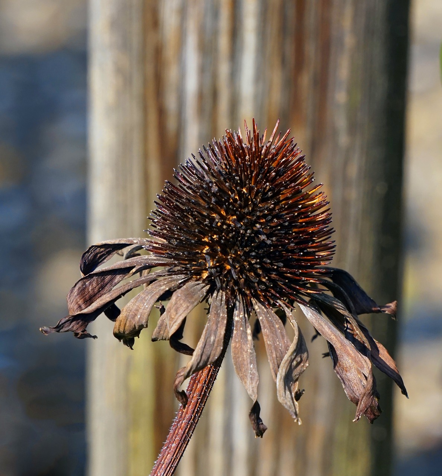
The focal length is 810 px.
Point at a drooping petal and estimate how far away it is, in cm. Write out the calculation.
Location: (96, 308)
Endpoints: (45, 334), (162, 270)
Apparent span = sqrt((162 - 45)**2 + (334 - 270)**2) = 133 px
True span ~ 2.2 cm
Depth = focal length * true span / apparent span = 810 * 2.2 / 133 = 13.4 cm
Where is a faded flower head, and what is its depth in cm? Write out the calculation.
Location: (241, 273)
Endpoints: (98, 244), (401, 378)
Apparent span = sqrt((401 - 98)**2 + (378 - 244)**2) = 331 px
True span ~ 5.9 cm
Depth = focal length * true span / apparent span = 810 * 5.9 / 331 = 14.4 cm
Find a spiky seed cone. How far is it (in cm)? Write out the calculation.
Location: (246, 218)
Endpoints: (165, 185), (332, 254)
Apparent span = sqrt((332 - 165)**2 + (254 - 185)**2) = 181 px
True span ~ 3.3 cm
Depth = focal length * true span / apparent span = 810 * 3.3 / 181 = 14.8 cm
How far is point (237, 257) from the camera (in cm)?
14.4
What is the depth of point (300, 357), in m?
0.130
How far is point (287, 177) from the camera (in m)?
0.150
